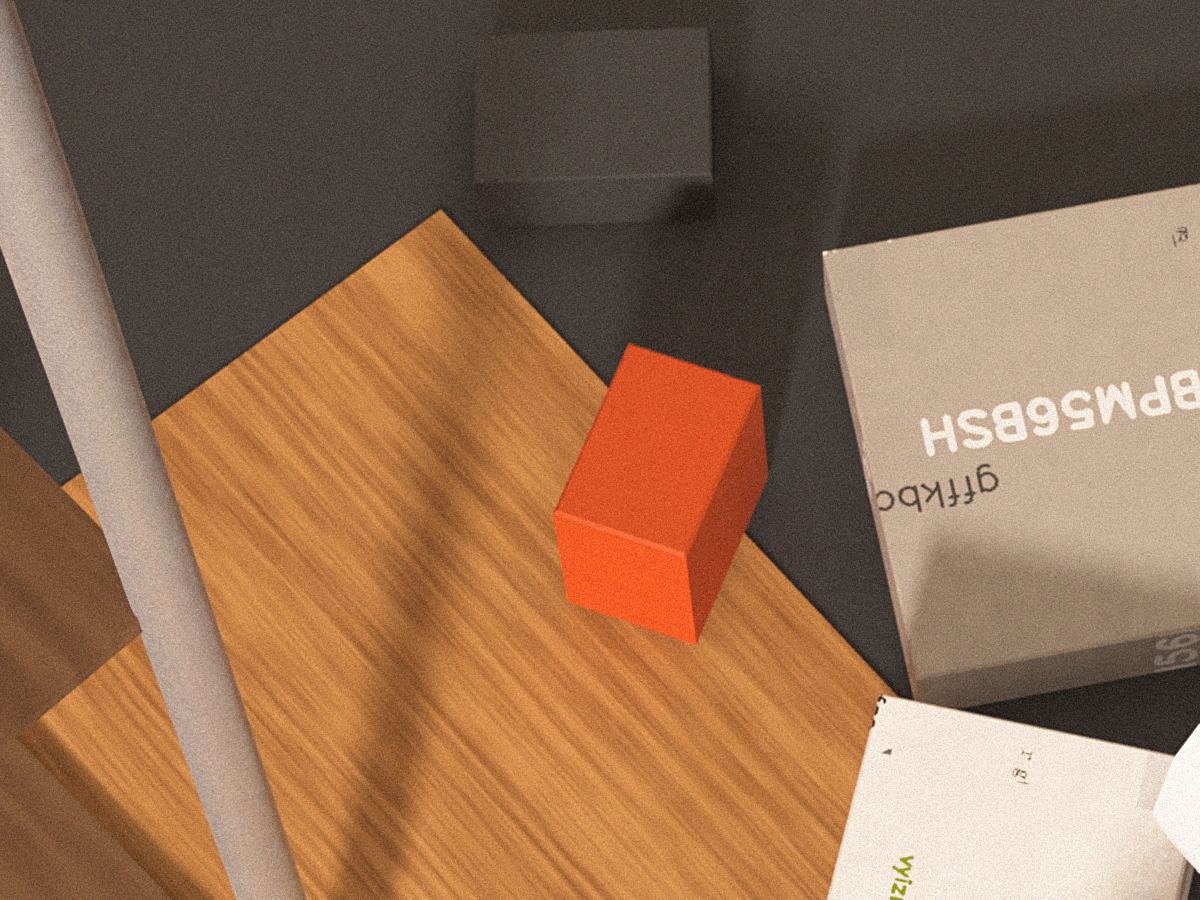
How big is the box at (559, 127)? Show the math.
True span ~ 7.1 cm
Endpoints: (475, 130), (714, 122)
Span in the image = sqrt((714 - 475)**2 + (130 - 122)**2) = 239 px
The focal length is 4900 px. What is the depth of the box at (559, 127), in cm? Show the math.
Distance = focal length * true span / span in the image = 4900 * 7.1 / 239 = 145.6 cm
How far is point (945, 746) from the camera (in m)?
1.314
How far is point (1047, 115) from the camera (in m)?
1.471
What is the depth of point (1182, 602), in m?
1.367
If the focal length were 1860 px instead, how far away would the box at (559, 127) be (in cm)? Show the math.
Distance = focal length * true span / span in the image = 1860 * 7.1 / 239 = 55.3 cm
